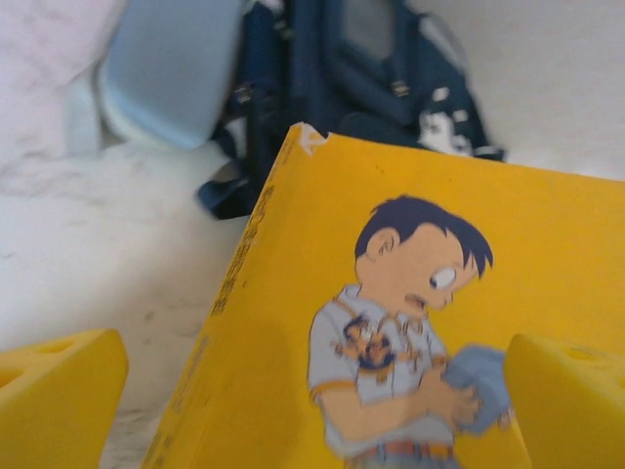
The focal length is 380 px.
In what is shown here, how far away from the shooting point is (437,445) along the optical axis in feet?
0.393

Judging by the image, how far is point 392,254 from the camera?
15.1 cm

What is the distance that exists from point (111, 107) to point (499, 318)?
243 millimetres

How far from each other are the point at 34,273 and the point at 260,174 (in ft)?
0.504

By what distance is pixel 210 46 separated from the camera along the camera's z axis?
0.279 meters

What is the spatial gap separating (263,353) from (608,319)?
12.3 cm

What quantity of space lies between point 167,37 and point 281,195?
172mm

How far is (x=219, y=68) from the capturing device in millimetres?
281

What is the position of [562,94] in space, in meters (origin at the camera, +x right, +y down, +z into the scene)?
(0.387, -0.214, 0.584)

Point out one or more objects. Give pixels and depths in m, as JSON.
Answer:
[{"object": "backpack", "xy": [371, 78], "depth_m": 0.370}]

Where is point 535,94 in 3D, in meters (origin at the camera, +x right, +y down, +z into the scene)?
(0.354, -0.218, 0.596)

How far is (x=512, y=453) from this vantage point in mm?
116

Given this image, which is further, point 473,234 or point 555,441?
point 473,234

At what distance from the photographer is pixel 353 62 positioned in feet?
1.174

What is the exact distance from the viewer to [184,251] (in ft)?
0.913

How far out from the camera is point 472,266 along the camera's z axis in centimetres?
14.6

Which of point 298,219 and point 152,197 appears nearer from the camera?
point 298,219

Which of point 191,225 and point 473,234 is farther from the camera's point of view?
point 191,225
